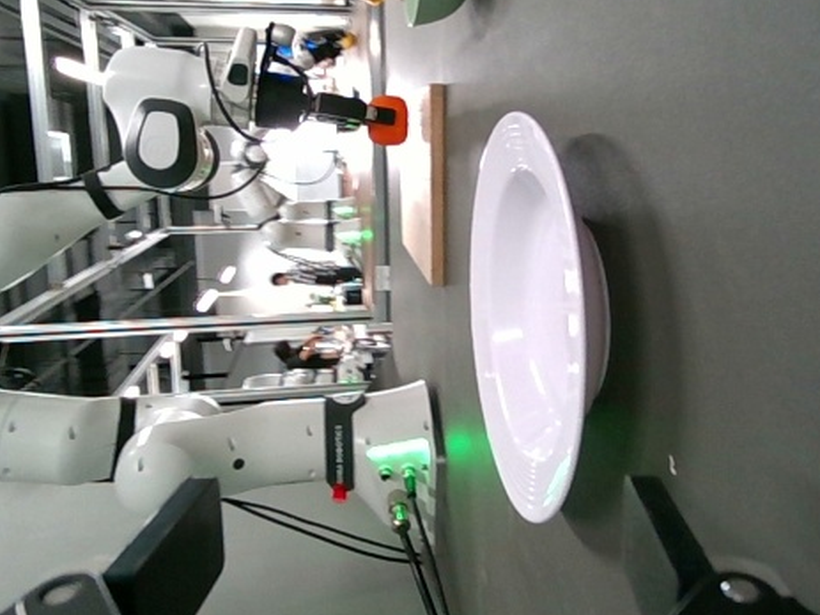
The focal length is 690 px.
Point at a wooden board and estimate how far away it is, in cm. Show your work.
Pixel: (424, 149)
Edge pixels: (419, 91), (419, 266)
Size in pixels = 266 − 91 = 175 px
Real size ≈ 23.4 cm
Distance from the camera = focal length × real size ÷ size in pixels = 690 × 23.4 ÷ 175 = 92.3 cm
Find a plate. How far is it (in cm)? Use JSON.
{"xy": [539, 289], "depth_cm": 41.9}
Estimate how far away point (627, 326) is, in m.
0.316
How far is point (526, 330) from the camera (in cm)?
43.6
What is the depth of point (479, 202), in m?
0.458
